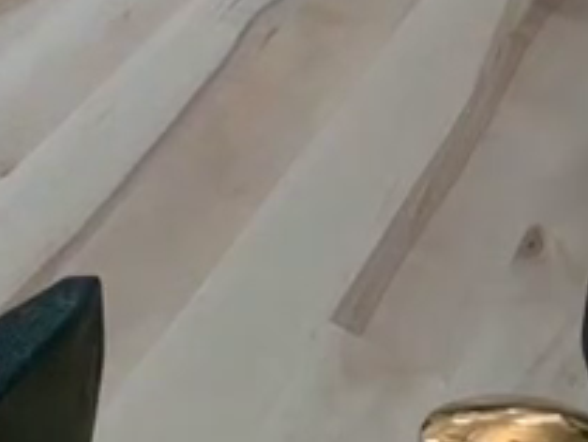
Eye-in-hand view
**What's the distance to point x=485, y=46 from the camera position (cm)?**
40.2 cm

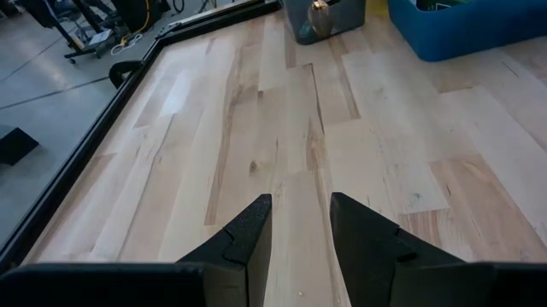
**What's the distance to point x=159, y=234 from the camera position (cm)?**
28.8 cm

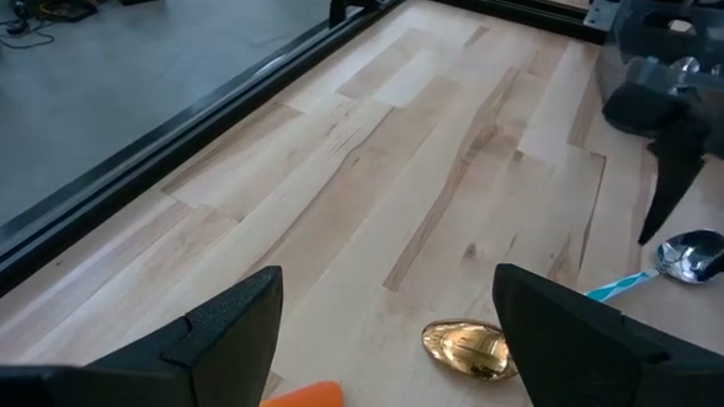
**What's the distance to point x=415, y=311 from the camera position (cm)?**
29.5 cm

